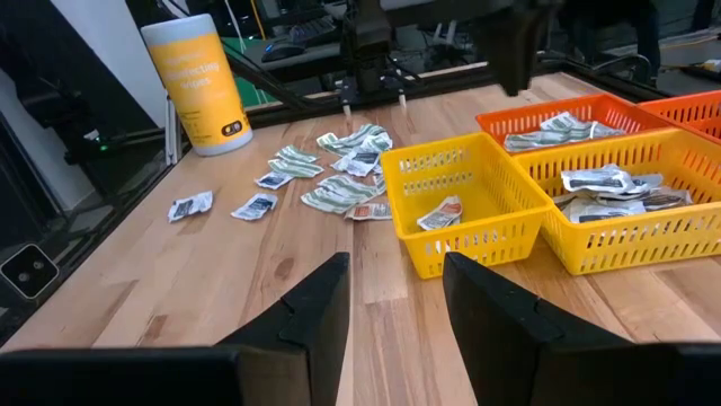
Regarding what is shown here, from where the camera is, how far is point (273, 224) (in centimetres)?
40.8

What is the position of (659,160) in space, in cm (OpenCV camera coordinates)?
(26.4, -4.0, 32.8)

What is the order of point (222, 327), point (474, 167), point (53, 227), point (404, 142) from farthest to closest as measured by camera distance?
point (53, 227)
point (404, 142)
point (474, 167)
point (222, 327)

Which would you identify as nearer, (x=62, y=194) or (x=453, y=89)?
(x=453, y=89)

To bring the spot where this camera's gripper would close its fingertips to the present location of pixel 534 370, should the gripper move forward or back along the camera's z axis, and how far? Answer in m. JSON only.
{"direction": "back", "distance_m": 0.050}

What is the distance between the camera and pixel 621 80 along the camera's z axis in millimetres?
565

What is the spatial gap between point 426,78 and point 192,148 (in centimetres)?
48.9

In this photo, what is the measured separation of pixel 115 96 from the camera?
2.273 m

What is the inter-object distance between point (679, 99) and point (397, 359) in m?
0.378

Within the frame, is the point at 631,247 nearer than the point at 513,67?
Yes

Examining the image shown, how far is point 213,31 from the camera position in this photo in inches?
22.96

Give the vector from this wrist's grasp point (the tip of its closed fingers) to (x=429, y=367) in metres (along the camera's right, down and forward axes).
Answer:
(0.029, 0.084, 0.122)

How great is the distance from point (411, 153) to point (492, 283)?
1.000 ft

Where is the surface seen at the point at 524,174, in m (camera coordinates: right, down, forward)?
(0.126, -0.025, 0.293)

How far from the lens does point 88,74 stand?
82.78 inches

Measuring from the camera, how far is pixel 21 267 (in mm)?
350

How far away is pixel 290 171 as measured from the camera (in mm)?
516

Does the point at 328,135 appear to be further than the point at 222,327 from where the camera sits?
Yes

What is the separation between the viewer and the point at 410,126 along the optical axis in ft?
1.918

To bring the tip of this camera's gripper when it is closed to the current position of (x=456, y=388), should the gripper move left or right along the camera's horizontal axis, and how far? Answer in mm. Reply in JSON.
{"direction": "right", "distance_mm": 43}

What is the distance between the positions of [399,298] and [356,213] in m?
0.131

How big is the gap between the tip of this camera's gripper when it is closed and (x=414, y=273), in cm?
20.1

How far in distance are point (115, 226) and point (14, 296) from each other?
14.5 centimetres

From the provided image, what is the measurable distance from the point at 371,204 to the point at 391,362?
7.75 inches

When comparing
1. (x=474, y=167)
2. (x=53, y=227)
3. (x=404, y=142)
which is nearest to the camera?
(x=474, y=167)

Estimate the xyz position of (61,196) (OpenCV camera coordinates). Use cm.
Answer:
(-216.5, -5.9, 256.7)

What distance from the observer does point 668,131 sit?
317 millimetres
